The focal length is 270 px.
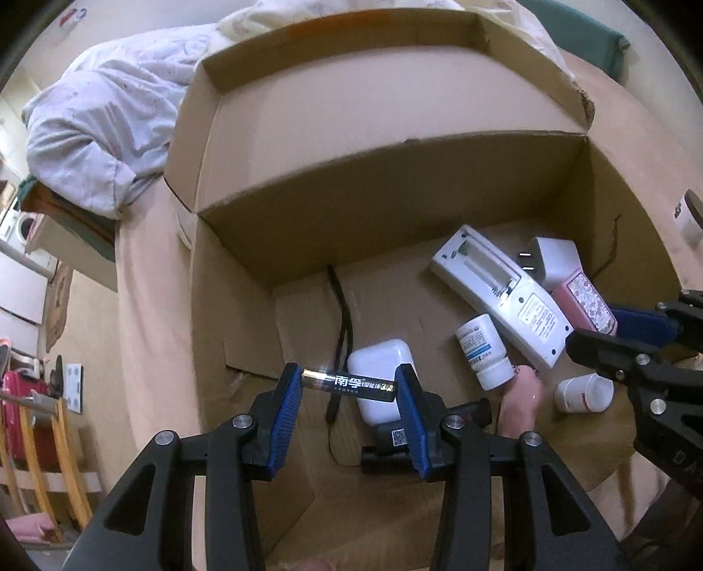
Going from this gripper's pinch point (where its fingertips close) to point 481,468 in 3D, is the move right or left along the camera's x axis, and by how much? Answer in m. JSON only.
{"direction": "right", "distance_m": 0.035}

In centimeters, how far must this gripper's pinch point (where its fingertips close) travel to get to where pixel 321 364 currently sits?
6.7

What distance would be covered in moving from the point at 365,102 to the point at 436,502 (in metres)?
0.271

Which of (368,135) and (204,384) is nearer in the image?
(204,384)

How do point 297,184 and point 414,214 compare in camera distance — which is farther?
point 414,214

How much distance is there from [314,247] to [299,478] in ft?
0.524

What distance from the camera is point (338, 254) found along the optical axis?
20.1 centimetres

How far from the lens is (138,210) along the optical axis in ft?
1.050

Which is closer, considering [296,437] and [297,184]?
[297,184]

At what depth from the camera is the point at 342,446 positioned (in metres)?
0.170

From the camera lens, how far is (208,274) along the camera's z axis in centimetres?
12.8

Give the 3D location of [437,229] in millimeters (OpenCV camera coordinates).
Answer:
(69, -54, 199)

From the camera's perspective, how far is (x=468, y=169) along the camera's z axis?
0.475ft

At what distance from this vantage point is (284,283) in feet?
0.712

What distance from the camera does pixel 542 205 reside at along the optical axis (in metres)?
0.192

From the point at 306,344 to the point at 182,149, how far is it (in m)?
0.164

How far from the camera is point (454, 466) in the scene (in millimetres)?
61

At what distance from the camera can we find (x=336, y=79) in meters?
0.158

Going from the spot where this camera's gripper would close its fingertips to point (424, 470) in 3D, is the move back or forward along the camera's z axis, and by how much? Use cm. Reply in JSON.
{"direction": "back", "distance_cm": 6.7}

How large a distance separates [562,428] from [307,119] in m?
0.285

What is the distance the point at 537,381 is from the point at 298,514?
171 millimetres

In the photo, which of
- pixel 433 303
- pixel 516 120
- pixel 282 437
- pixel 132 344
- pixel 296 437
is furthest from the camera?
pixel 132 344

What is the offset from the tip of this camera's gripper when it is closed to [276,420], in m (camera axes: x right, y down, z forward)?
(-0.023, 0.005, -0.051)

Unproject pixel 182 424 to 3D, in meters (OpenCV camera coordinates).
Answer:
(-0.150, 0.113, 0.192)

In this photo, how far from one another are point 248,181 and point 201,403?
0.112 m

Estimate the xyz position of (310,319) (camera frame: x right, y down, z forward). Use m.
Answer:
(-0.029, 0.016, 0.207)

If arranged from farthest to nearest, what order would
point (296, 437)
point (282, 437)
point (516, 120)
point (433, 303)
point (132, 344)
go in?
point (132, 344)
point (433, 303)
point (296, 437)
point (516, 120)
point (282, 437)
